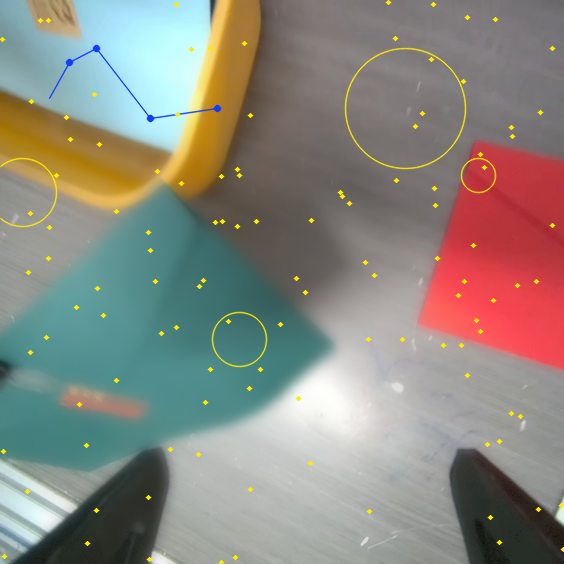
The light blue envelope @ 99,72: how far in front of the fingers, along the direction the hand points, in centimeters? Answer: 16.2 cm
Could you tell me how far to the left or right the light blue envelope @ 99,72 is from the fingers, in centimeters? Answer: 13.6 cm left
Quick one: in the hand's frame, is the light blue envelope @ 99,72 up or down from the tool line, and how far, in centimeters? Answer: 10.9 cm up
